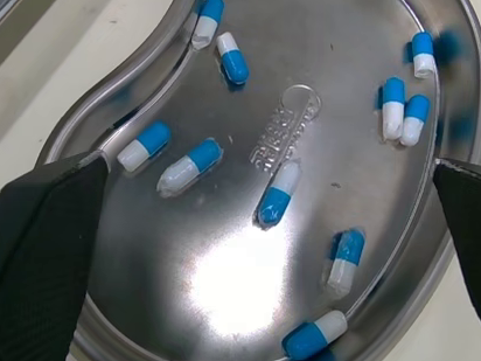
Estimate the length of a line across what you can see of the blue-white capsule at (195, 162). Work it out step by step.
Physical size ≈ 2.5 cm
Opposite edges: (158, 192), (218, 145)
Size in pixels = sqrt((218 - 158)^2 + (192 - 145)^2) = 76 px
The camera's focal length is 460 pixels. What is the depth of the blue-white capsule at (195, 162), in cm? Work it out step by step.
Depth = focal length * physical size / size in pixels = 460 * 2.5 / 76 = 15.1 cm
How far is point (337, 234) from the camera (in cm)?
15.2
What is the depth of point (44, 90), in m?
0.153
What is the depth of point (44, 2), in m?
0.164
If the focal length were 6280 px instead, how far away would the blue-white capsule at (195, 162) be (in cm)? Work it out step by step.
Depth = focal length * physical size / size in pixels = 6280 * 2.5 / 76 = 206.6 cm
